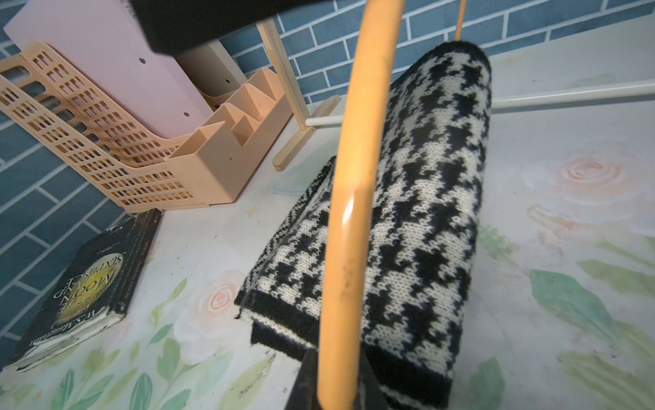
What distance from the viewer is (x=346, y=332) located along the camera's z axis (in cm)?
6.2

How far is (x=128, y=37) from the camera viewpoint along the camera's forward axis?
0.375 metres

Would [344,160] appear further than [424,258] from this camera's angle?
No

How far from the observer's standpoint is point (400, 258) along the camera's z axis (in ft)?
0.412

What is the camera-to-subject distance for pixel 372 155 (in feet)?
0.211

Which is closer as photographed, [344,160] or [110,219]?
[344,160]

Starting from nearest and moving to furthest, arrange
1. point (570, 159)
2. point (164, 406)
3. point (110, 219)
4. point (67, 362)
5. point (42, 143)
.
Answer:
point (164, 406)
point (570, 159)
point (67, 362)
point (42, 143)
point (110, 219)

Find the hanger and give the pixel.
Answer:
(353,180)

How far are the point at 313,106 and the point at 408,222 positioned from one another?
1.618 ft

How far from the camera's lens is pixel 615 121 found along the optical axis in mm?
252

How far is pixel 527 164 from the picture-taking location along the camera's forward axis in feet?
0.832

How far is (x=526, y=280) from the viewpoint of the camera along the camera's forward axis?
18.0 cm

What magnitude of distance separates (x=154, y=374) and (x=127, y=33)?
0.428 meters

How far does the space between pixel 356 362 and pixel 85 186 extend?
0.649 metres

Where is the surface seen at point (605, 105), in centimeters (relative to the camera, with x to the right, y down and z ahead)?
(30.3, -10.1, 27.1)

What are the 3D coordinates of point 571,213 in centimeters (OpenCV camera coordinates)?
(20.3, 0.7, 20.3)

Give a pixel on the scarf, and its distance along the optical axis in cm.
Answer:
(429,187), 14.5 cm

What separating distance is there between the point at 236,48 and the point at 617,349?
0.742m

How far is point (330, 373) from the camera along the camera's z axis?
0.063m
